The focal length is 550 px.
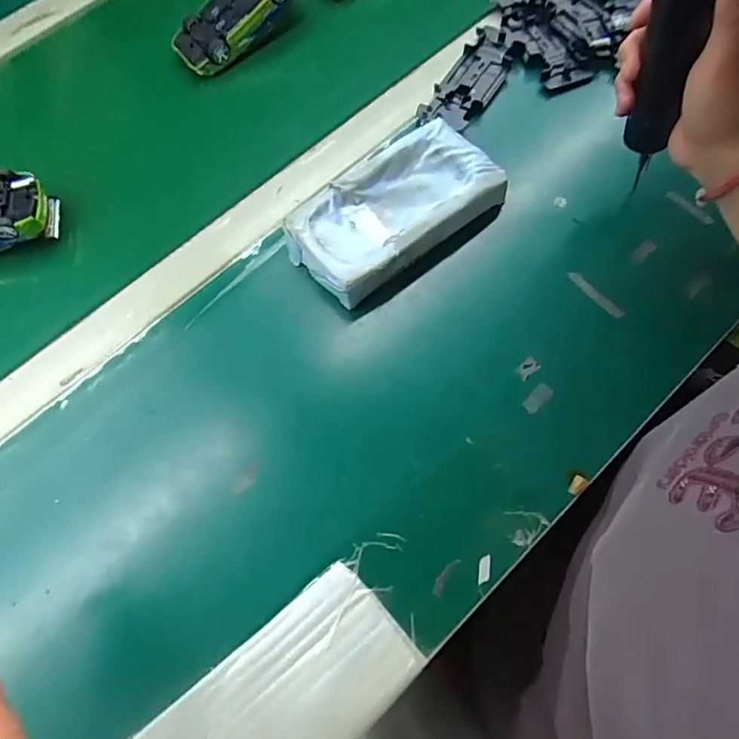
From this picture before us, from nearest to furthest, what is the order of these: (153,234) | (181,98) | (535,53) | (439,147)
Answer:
(439,147) → (535,53) → (181,98) → (153,234)

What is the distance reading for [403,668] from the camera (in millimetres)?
327

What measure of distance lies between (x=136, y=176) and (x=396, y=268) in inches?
14.53

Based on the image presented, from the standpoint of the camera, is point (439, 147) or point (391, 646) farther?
point (439, 147)

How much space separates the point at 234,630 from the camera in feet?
2.030

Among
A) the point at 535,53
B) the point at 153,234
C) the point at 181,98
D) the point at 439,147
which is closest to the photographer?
the point at 439,147

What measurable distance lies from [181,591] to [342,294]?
0.413 m

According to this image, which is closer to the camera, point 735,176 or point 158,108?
point 735,176

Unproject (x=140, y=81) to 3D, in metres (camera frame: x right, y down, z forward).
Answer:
(-0.221, -0.279, 0.532)

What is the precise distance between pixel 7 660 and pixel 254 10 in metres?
0.642

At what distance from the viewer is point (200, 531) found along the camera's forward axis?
2.037 ft

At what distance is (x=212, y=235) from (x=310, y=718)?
34.5 centimetres

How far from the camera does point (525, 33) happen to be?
0.492 m

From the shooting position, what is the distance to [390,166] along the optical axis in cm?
42.4

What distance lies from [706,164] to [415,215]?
0.194 metres

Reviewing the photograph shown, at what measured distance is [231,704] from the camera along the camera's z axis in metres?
0.323

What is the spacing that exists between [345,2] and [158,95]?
208 mm

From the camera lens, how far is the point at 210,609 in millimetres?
617

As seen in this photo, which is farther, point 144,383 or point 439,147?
point 144,383

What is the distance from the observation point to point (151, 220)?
649mm

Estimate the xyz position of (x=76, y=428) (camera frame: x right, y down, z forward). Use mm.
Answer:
(-291, 59, 548)

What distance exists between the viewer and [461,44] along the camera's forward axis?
19.28 inches

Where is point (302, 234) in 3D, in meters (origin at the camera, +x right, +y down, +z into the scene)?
(-0.049, -0.099, 0.403)
